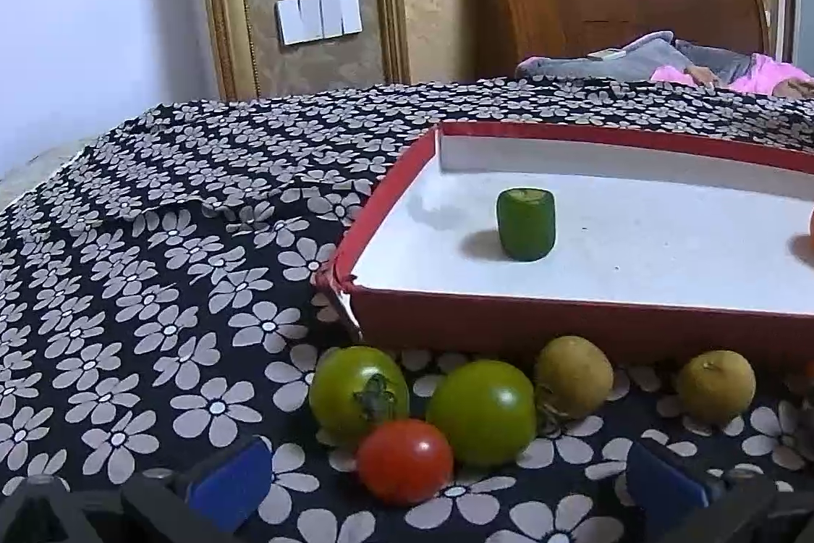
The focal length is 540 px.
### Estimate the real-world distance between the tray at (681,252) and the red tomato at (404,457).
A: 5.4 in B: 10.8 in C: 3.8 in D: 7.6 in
D: 7.6 in

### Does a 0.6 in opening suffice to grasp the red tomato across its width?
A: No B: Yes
A: No

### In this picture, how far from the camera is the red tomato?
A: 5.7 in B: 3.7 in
A: 5.7 in

